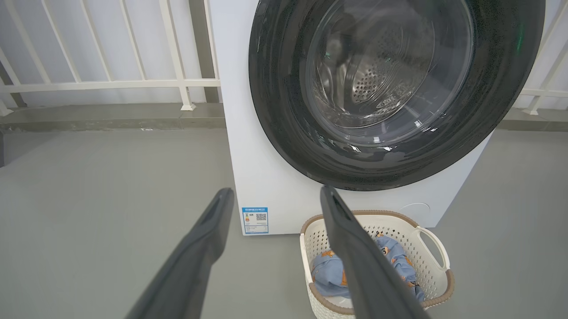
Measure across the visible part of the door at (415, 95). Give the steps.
Actual span ≈ 46.1 cm
Edges: (252, 95), (517, 95)
Span in the image = 517 - 252 = 265 px
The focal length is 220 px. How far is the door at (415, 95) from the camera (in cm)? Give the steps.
Depth = focal length * actual span / span in the image = 220 * 46.1 / 265 = 38.3 cm
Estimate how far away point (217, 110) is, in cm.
121.1
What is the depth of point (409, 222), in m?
0.510
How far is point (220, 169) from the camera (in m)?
0.878
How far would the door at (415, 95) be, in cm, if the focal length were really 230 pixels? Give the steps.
Depth = focal length * actual span / span in the image = 230 * 46.1 / 265 = 40.0 cm
